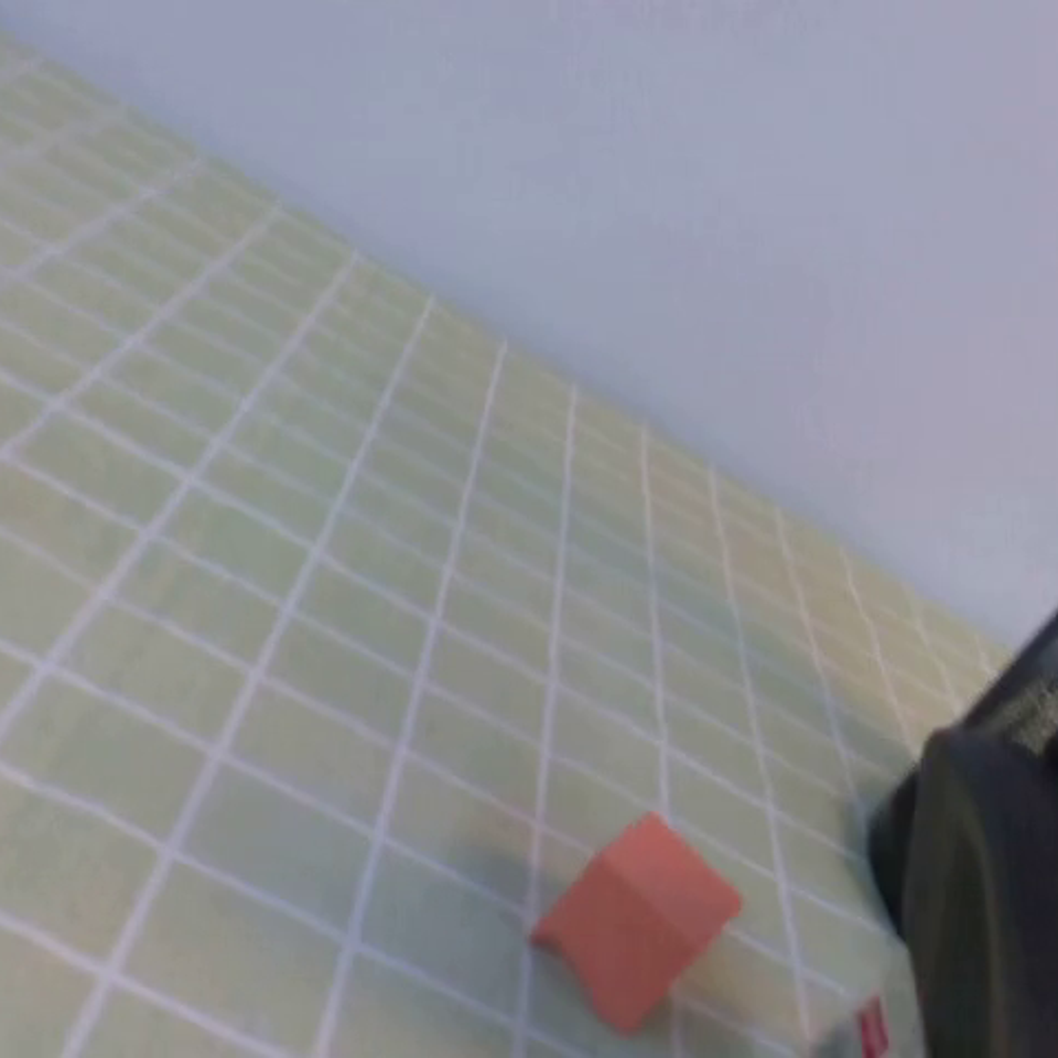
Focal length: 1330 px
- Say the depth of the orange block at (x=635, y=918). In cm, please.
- Approx. 34.6 cm
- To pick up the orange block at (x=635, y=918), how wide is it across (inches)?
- Approx. 1.9 in
